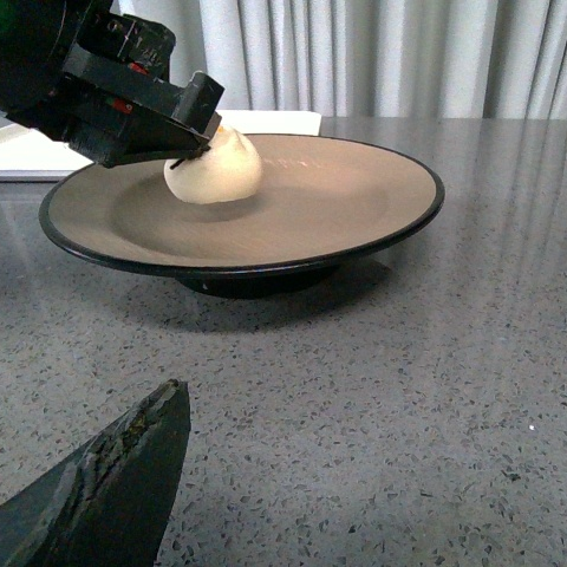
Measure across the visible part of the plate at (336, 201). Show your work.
Actual size ≈ 19.7 cm
Edge pixels: (69, 251), (440, 179)
Apparent size = √((440 − 69)² + (251 − 179)²) = 378 px
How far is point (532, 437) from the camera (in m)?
0.17
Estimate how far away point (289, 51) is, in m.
0.64
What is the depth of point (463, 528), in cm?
14.2
